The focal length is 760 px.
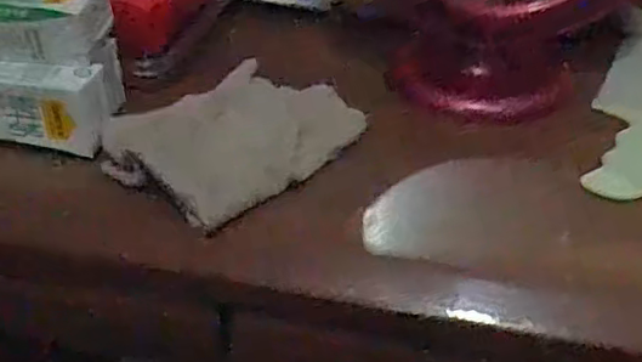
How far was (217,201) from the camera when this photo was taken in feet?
1.396

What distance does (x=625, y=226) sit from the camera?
437 mm

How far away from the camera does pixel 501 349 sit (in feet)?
1.405

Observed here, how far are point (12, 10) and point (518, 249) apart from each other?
12.79 inches

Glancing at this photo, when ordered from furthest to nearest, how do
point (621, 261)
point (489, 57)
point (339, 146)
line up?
point (489, 57), point (339, 146), point (621, 261)

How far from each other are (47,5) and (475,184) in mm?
272

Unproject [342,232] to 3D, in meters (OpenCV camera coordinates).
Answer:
(0.013, 0.030, 0.446)

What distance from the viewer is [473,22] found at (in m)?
0.552

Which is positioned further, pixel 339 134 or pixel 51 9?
pixel 339 134

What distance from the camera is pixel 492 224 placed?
448 millimetres

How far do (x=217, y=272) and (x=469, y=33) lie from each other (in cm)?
26.1

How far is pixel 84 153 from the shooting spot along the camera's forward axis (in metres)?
0.459

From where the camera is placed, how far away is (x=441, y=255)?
43.9 centimetres

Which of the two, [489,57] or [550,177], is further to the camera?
[489,57]

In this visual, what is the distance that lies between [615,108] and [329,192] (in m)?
0.207

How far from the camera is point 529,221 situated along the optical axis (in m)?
0.446

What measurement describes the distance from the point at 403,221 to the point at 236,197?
9.9 cm

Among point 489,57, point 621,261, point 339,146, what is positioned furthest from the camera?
point 489,57

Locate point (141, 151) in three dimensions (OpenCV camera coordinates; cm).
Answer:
(-10.0, -1.7, 41.8)

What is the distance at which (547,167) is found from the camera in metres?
0.464

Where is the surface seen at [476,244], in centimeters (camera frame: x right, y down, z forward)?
(8.9, 3.7, 44.2)

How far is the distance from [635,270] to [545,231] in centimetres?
5.1
